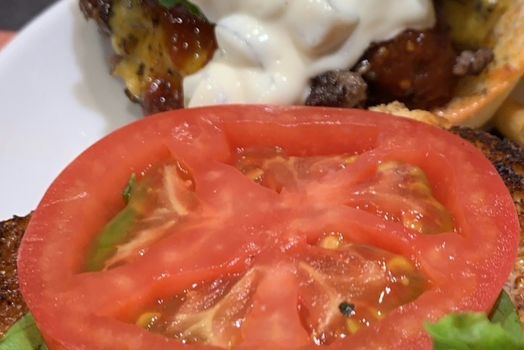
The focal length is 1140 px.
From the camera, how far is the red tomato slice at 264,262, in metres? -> 0.180
